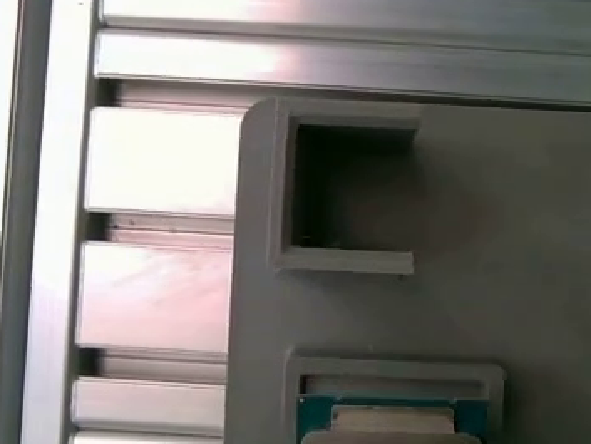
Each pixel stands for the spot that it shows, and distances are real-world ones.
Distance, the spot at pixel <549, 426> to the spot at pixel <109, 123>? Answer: Looks like 15.5 centimetres.
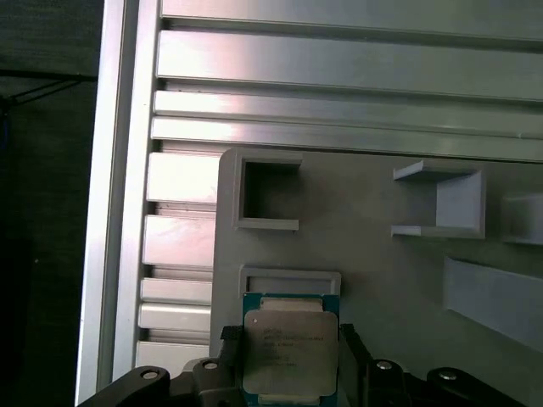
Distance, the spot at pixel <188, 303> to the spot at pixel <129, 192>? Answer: Looks like 8.0 centimetres.
